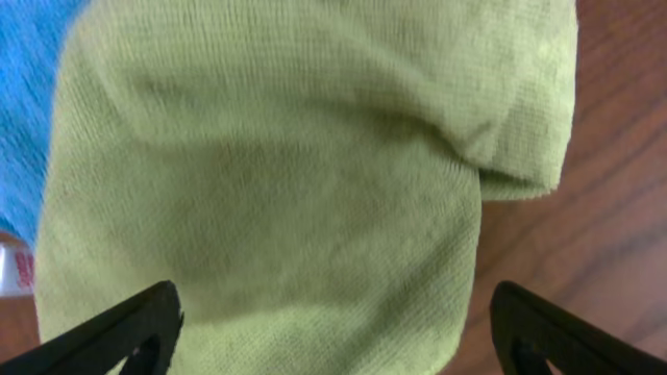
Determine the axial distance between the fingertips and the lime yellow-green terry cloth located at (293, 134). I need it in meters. 0.023 m
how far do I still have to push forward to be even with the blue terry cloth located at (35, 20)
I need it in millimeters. 33 mm
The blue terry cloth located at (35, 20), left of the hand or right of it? left
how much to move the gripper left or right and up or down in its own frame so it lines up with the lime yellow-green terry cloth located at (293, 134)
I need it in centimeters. 1.1 cm to the left, 4.4 cm up
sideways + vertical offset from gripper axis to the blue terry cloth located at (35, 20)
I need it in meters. 0.083 m to the left, 0.074 m up
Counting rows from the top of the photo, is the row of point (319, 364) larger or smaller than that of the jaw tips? larger
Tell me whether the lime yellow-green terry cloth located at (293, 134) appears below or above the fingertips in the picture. above
